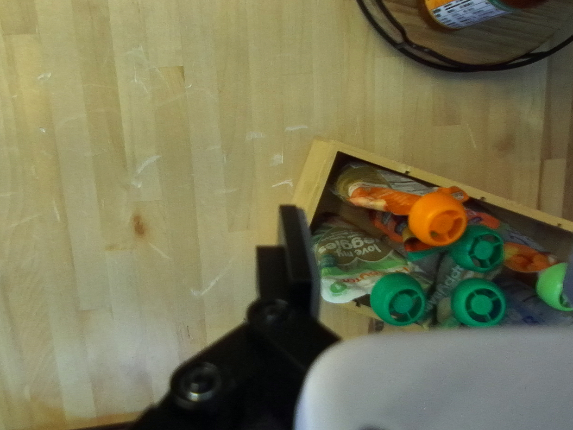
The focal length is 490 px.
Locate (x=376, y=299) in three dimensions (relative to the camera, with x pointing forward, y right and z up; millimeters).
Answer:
(303, 54, -52)

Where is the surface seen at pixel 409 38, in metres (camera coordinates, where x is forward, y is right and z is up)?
(0.440, 0.108, 0.156)

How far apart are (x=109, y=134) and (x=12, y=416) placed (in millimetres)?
283

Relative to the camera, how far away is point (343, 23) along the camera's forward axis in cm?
42.8

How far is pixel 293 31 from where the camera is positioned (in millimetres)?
420

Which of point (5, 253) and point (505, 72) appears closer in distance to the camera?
point (5, 253)

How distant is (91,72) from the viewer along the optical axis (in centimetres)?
39.0

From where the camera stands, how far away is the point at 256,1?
0.408 metres

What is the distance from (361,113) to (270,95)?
0.085m

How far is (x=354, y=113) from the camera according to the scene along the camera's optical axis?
44.8 centimetres

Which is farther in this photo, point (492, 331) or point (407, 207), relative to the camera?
point (407, 207)

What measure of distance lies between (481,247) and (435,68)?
0.617 ft

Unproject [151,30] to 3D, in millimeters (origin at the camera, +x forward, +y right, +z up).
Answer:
(394, -112, 152)

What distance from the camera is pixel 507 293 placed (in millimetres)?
405

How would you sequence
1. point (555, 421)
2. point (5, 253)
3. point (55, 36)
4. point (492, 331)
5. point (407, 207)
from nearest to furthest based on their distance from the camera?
point (555, 421)
point (492, 331)
point (407, 207)
point (55, 36)
point (5, 253)

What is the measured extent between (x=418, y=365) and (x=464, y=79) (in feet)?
1.409

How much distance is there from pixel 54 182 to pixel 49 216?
0.031 metres

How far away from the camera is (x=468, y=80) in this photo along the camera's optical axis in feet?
1.526

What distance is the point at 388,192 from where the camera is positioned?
340 millimetres

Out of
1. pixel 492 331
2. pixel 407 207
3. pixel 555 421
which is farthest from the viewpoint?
pixel 407 207

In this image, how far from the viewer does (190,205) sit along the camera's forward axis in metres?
0.433

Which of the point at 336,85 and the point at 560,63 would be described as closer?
the point at 336,85

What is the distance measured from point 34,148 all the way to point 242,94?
18.2 centimetres
